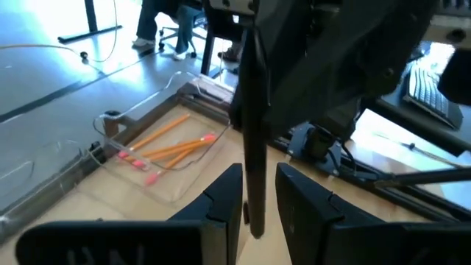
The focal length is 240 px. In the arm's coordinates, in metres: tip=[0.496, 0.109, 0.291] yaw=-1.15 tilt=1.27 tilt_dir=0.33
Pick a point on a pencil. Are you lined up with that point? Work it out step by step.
Pencil: at (154, 177)
Spot straight below the gripper: (259, 176)
Offset right in the picture: about -0.091 m
Offset up in the picture: about 0.223 m
Picture right, in the arm's axes = (cos(yaw), sin(yaw)) = (cos(-1.15), sin(-1.15)) = (0.408, -0.913)
Picture up, in the arm's axes = (-sin(yaw), cos(yaw)) = (0.913, 0.408)
Move = offset right * picture right + offset up * picture up = -0.091 * (0.408, -0.913) + 0.223 * (0.913, 0.408) = (0.166, 0.174) m
Goal = tip + move = (0.496, 0.109) + (0.166, 0.174) = (0.662, 0.283) m
Distance to move = sqrt(0.166^2 + 0.174^2) = 0.240 m
Lined up (within 0.02 m)? 0.240 >= 0.02, so no
